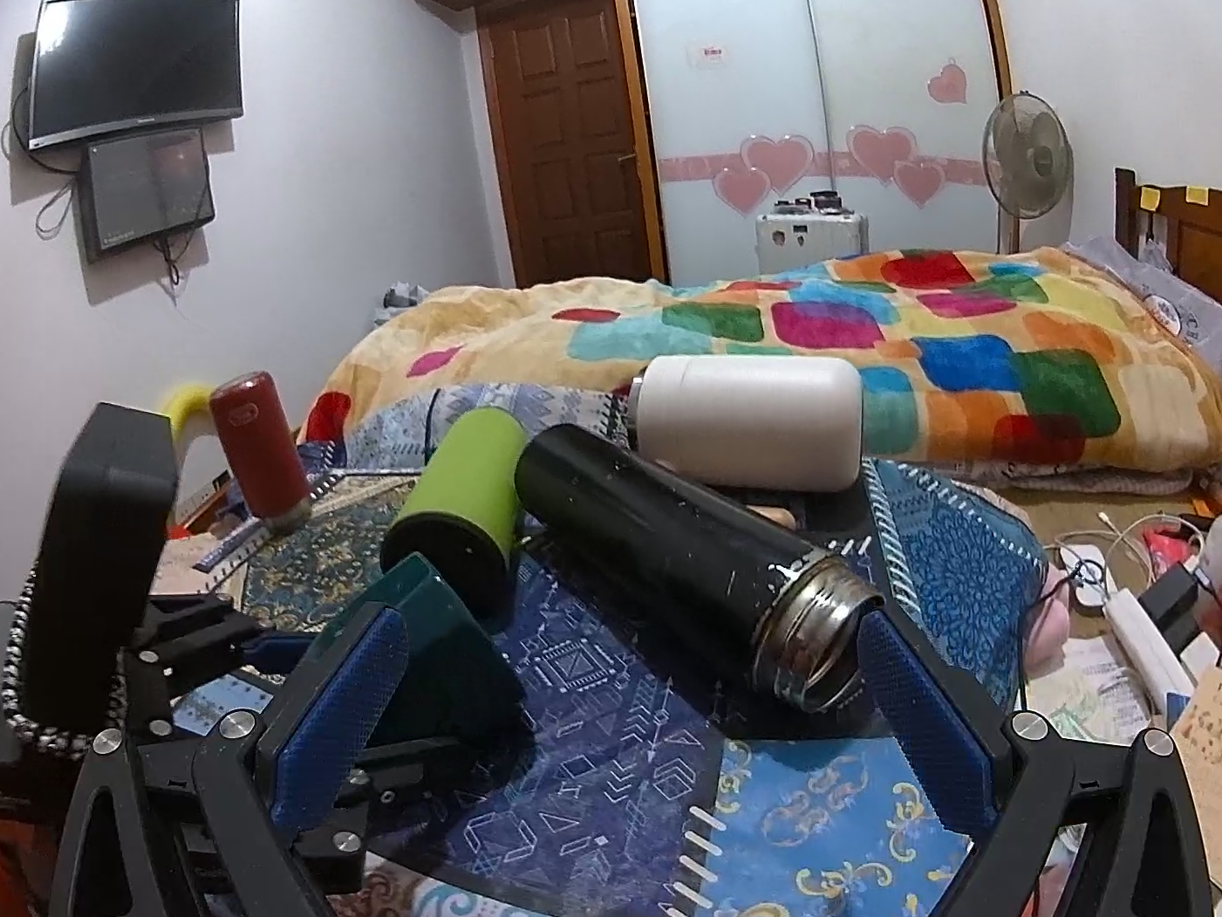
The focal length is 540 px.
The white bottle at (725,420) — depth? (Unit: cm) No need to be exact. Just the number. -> 30
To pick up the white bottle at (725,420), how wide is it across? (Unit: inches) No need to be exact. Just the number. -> 3
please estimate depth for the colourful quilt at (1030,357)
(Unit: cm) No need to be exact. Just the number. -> 58
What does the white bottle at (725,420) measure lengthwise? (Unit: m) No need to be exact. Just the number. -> 0.13
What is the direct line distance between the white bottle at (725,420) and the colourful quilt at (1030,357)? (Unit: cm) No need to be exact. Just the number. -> 58
